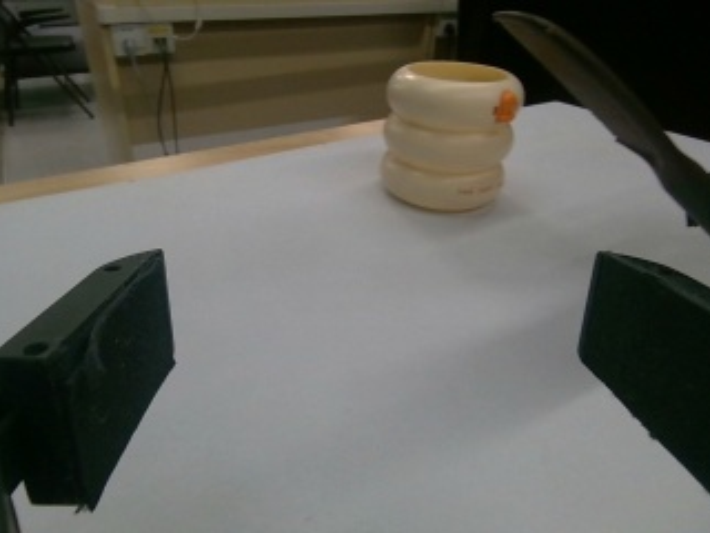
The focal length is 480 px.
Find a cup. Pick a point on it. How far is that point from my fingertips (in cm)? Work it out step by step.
Where the fingertips would meet: pixel (367, 298), depth ~ 11.4 cm
Cup: pixel (453, 134), depth ~ 35.2 cm
Forward = object depth - fingertip depth = 35.2 - 11.4 = 23.8 cm
Right of the fingertips ~ 8.4 cm
Down from the fingertips ~ -10.4 cm
Straight-line distance = sqrt(forward**2 + right**2 + down**2) = sqrt(23.8**2 + 8.4**2 + (-10.4)**2) = 27.3 cm
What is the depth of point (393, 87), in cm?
36.5
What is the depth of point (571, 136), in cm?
56.1
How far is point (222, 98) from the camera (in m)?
1.599
